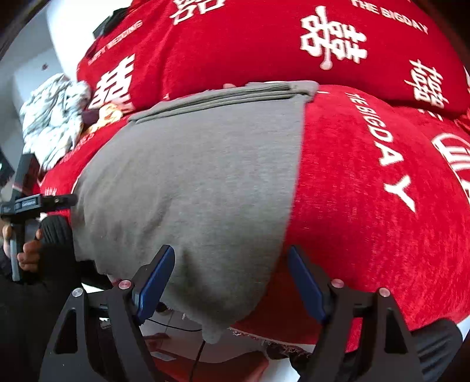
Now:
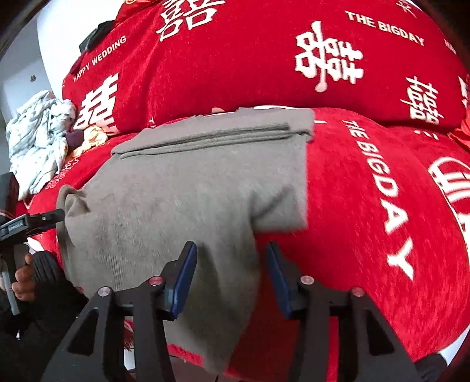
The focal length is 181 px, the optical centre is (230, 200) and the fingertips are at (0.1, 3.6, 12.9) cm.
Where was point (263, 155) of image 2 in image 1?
[265, 112]
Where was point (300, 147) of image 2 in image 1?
[299, 103]
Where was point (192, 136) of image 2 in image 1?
[203, 97]
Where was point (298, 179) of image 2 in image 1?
[295, 131]
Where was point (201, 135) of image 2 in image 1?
[211, 96]
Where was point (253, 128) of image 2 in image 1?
[258, 89]
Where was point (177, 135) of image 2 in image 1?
[189, 99]
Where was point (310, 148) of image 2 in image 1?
[309, 107]
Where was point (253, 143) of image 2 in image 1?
[257, 102]
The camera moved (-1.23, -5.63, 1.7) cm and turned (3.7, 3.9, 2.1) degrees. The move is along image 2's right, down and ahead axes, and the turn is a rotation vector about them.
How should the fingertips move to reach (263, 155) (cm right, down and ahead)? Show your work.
In image 1: (265, 112)
Lens distortion: too large to triangulate
Depth ≈ 21.2 cm
Right of the camera ≈ 4.0 cm
Down from the camera ≈ -5.5 cm
Offset = (right, down, depth) - fingertips = (4.0, -5.5, 21.2) - (0.1, 3.6, 12.9) = (3.9, -9.1, 8.3) cm
Between the fingers? no
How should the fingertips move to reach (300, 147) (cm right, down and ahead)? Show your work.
In image 1: (299, 103)
Lens distortion: too large to triangulate
Depth ≈ 20.0 cm
Right of the camera ≈ 8.4 cm
Down from the camera ≈ -6.4 cm
Offset = (right, down, depth) - fingertips = (8.4, -6.4, 20.0) - (0.1, 3.6, 12.9) = (8.3, -10.0, 7.1) cm
Between the fingers? no
